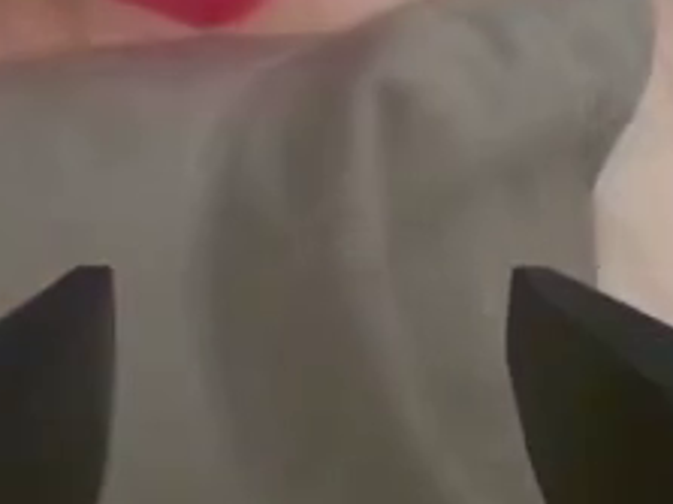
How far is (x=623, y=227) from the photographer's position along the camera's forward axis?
0.913 feet

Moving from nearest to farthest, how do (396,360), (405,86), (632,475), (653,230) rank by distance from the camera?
(632,475) < (396,360) < (405,86) < (653,230)

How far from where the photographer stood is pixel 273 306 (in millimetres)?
176

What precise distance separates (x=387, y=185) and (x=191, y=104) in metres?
0.049

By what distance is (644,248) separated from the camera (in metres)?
0.278

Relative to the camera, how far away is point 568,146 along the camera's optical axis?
8.51 inches

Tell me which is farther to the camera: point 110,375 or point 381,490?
point 381,490

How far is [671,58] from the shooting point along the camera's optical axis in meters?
0.300

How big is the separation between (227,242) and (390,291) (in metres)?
0.033

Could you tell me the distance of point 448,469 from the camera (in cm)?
16.8

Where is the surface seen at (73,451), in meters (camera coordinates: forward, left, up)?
(0.086, 0.023, -0.017)

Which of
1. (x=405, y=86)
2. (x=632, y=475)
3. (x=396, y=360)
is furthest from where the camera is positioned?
(x=405, y=86)

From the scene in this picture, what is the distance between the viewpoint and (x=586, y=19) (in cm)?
22.0

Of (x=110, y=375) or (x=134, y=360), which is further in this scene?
(x=134, y=360)

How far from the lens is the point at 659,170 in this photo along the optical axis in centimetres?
28.7

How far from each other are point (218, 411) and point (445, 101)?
73 millimetres

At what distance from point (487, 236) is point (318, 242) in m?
0.045

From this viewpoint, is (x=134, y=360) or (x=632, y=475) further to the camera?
(x=134, y=360)

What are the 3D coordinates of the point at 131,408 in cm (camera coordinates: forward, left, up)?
(18.3, 3.8, -2.9)

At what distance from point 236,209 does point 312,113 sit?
2.4 cm

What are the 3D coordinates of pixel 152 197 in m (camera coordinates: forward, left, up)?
(0.189, 0.036, 0.011)

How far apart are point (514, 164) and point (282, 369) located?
0.066 meters

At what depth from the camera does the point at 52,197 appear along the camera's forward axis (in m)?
0.186
